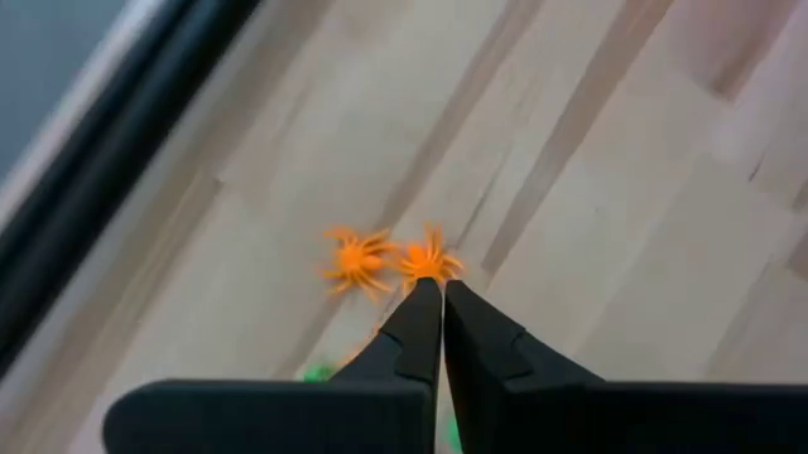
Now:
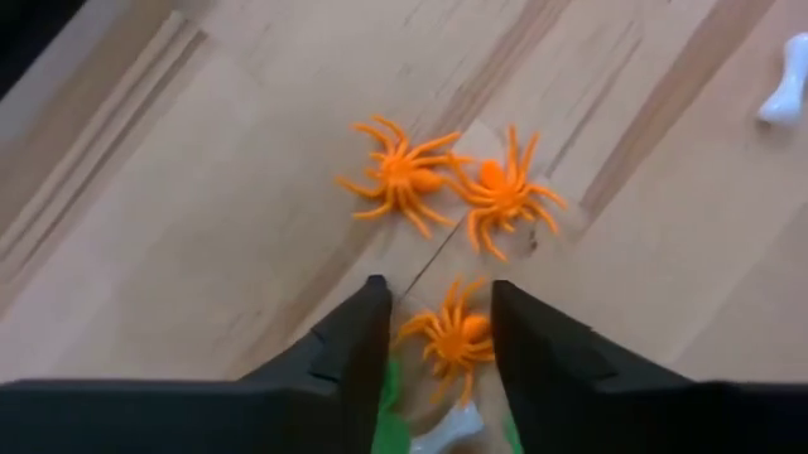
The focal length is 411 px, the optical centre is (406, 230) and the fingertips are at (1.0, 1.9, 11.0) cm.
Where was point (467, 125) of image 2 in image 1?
[397, 221]
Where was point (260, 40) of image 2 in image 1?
[256, 183]
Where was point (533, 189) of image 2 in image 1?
[445, 261]
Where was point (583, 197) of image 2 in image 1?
[484, 259]
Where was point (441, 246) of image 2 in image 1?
[387, 306]
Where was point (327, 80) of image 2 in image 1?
[302, 206]
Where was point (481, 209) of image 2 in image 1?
[412, 278]
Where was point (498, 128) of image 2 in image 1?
[419, 219]
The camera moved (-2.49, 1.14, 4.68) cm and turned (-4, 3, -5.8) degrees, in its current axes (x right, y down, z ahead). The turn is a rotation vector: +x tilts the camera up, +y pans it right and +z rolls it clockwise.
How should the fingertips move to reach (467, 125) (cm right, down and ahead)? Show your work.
Match in image 1: (397, 221)
Lens distortion: small
Without the rotation = (397, 221) rotated by (4, -3, 5.8) degrees = (378, 190)
Disparity in x = 378 - 467 = -89 px
Pixels from centre = 378 - 406 = -28 px
Depth = (focal length · move right - pixels from centre · move ahead) / disparity = (411 · (-2.49) - (-28) · 4.68) / (-89) = (-1023.39 - (-131.04)) / (-89) = -892.35 / (-89) = 10.0 cm
Right of the camera = (x - centre x) · depth / focal length = (467 - 406) · 10.0 / 411 = 1.5 cm
Down from the camera = (y - centre y) · depth / focal length = (125 - 230) · 10.0 / 411 = -2.6 cm
From the fingertips = (right, down, depth) - fingertips = (1.5, -2.6, 10.0) - (1.0, 1.9, 11.0) = (0.5, -4.5, -1.0) cm
Is that point where the fingertips would close? no
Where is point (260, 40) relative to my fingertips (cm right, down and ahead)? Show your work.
Match in image 1: (256, 183)
Lens distortion: small
Without the rotation = (256, 183) rotated by (4, -3, 5.8) degrees = (236, 136)
Disparity in y = 136 - 40 = 96 px
Pixels from centre = 136 - 230 = -94 px
Depth = (focal length · move down - pixels from centre · move ahead) / disparity = (411 · 1.14 - (-94) · 4.68) / 96 = (468.54 - (-439.92)) / 96 = 908.46 / 96 = 9.5 cm
Right of the camera = (x - centre x) · depth / focal length = (260 - 406) · 9.5 / 411 = -3.4 cm
Down from the camera = (y - centre y) · depth / focal length = (40 - 230) · 9.5 / 411 = -4.4 cm
From the fingertips = (right, down, depth) - fingertips = (-3.4, -4.4, 9.5) - (1.0, 1.9, 11.0) = (-4.4, -6.3, -1.5) cm
Is that point where the fingertips would close? no
